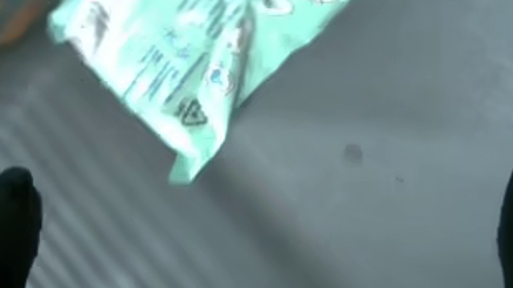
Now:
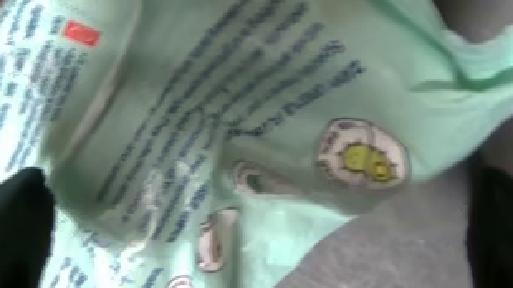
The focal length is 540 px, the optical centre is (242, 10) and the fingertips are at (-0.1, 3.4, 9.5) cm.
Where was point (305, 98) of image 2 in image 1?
out of view
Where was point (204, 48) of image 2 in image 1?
out of view
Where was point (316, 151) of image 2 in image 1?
out of view
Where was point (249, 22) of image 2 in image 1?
out of view
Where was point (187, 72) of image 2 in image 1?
out of view
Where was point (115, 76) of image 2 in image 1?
out of view
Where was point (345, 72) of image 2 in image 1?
out of view
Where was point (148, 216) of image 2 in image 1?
[204, 22]
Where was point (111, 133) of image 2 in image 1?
out of view
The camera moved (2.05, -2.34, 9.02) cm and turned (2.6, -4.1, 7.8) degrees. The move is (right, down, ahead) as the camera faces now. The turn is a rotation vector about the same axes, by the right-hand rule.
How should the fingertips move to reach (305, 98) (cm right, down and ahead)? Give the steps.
In image 1: out of view, so can't triangulate
Estimated depth ≈ 7.8 cm
Right of the camera = (x - centre x) × depth / focal length = (305 - 242) × 7.8 / 540 = 0.9 cm
Down from the camera = (y - centre y) × depth / focal length = (98 - 10) × 7.8 / 540 = 1.3 cm
Offset = (right, down, depth) - fingertips = (0.9, 1.3, 7.8) - (-0.1, 3.4, 9.5) = (1.0, -2.1, -1.7) cm
Is that point where the fingertips would close? no
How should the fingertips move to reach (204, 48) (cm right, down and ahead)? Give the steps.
In image 1: out of view, so can't triangulate
Estimated depth ≈ 8.1 cm
Right of the camera = (x - centre x) × depth / focal length = (204 - 242) × 8.1 / 540 = -0.6 cm
Down from the camera = (y - centre y) × depth / focal length = (48 - 10) × 8.1 / 540 = 0.6 cm
Offset = (right, down, depth) - fingertips = (-0.6, 0.6, 8.1) - (-0.1, 3.4, 9.5) = (-0.5, -2.8, -1.4) cm
Is that point where the fingertips would close? no
